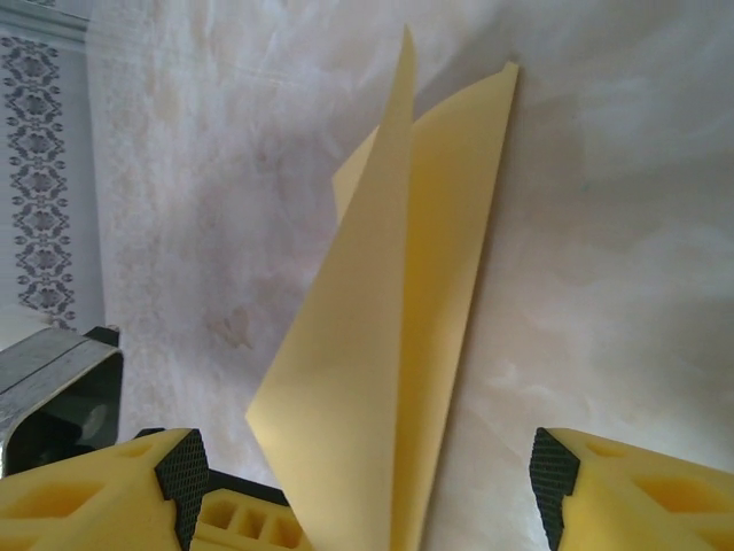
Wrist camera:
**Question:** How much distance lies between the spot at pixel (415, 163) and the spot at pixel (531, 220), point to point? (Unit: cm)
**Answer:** I get 4.4 centimeters.

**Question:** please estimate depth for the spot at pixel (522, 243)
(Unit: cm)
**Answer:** The depth is 12.7 centimeters.

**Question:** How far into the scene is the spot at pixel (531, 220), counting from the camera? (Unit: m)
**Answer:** 0.124 meters or so.

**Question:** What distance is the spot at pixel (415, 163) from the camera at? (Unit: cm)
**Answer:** Looks like 14.9 centimeters.

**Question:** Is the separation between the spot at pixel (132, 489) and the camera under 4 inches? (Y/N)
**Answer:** Y.

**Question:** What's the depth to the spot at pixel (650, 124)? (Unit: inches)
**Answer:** Close to 3.9 inches.

